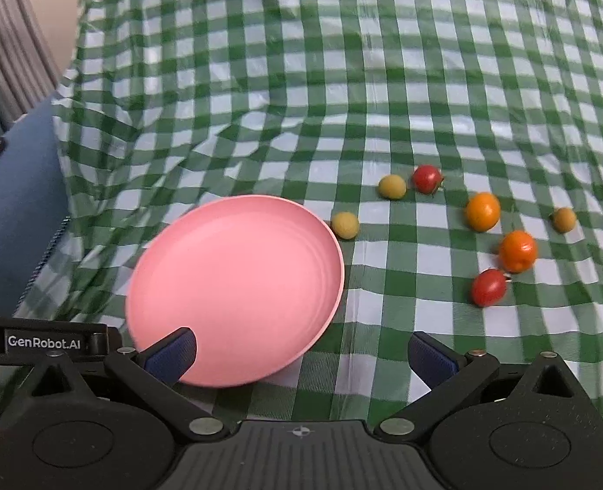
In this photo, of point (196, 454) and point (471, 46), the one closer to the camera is point (196, 454).
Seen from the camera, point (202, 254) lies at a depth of 31.0 cm.
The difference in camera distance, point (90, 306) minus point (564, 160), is -4.3 cm.
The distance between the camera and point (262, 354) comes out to 23.5 cm.
